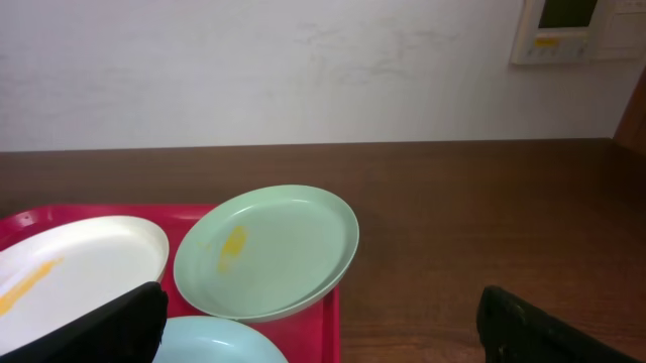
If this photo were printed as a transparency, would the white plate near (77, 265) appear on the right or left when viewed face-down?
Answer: right
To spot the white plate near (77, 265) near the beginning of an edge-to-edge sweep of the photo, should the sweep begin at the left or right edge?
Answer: left
